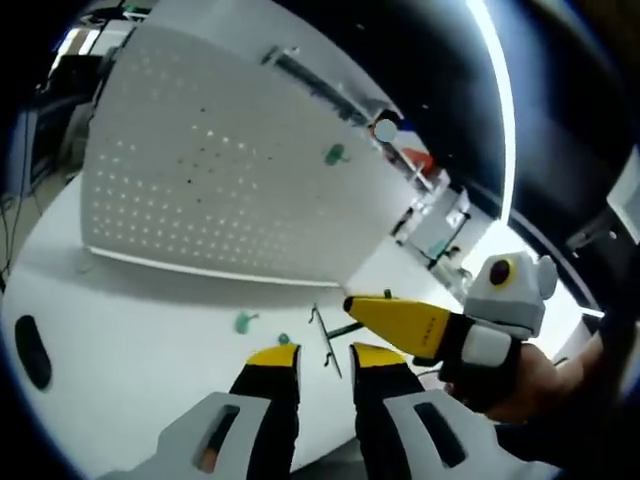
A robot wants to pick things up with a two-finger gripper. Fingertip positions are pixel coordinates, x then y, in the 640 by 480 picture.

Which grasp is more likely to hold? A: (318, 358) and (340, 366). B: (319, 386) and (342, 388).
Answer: A

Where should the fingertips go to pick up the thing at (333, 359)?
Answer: [[316, 358], [338, 363]]

